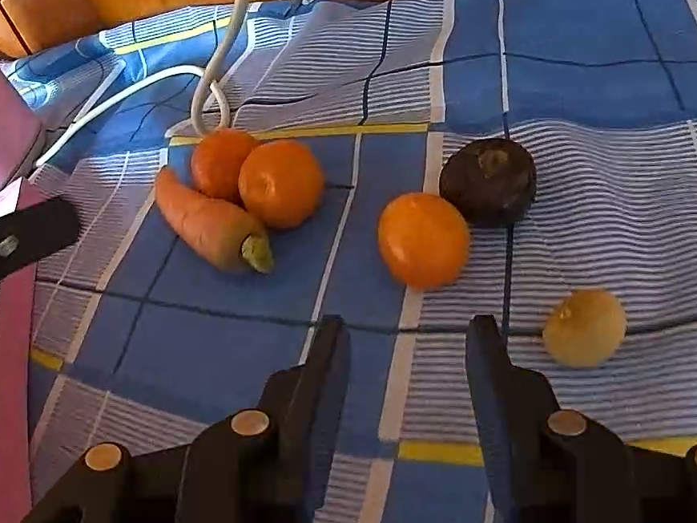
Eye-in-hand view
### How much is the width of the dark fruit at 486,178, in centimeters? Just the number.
4.0

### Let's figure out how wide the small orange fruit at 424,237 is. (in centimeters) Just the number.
3.5

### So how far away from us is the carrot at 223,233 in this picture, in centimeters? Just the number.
20.4

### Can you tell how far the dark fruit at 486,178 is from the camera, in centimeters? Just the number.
19.6

